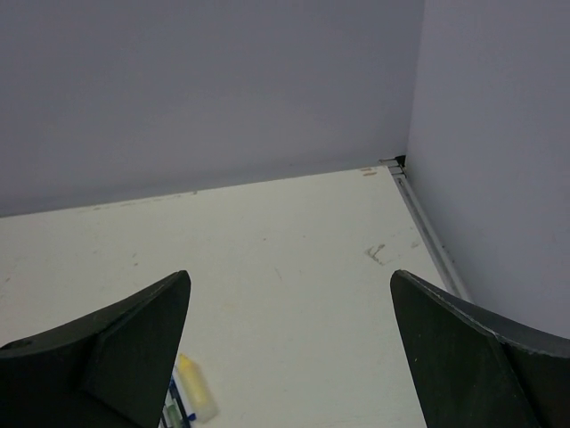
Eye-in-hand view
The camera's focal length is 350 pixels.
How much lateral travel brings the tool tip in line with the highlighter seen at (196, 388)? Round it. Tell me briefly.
Roughly 5 inches to the left.
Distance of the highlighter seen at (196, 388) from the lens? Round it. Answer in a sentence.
I'd say 18 inches.
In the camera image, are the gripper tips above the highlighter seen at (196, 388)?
Yes.
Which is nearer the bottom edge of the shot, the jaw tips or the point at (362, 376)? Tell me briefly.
The point at (362, 376) is closer to the bottom edge than the jaw tips.
